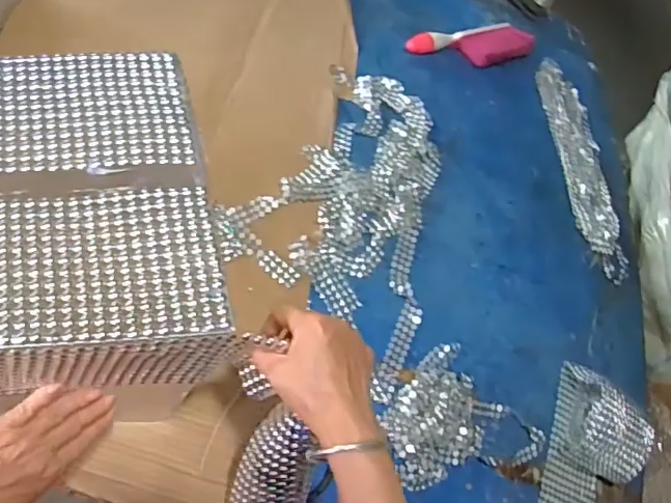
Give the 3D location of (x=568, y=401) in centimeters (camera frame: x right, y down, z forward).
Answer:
(35.1, 20.1, 86.5)

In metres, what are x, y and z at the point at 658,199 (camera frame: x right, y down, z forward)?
(0.661, -0.101, 1.151)

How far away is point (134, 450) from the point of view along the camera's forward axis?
594 mm

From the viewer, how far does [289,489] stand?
0.560 metres

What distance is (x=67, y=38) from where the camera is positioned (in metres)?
0.808

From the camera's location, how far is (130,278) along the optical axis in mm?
414

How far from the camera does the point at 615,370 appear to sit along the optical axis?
93.1cm

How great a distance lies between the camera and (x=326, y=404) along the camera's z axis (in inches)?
16.87

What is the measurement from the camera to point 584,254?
100.4 centimetres

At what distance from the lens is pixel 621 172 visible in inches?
47.54

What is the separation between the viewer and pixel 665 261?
1100mm

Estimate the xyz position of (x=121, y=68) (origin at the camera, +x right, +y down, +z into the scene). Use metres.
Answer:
(-0.168, -0.153, 0.490)

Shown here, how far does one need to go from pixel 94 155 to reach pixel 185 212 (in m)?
0.081
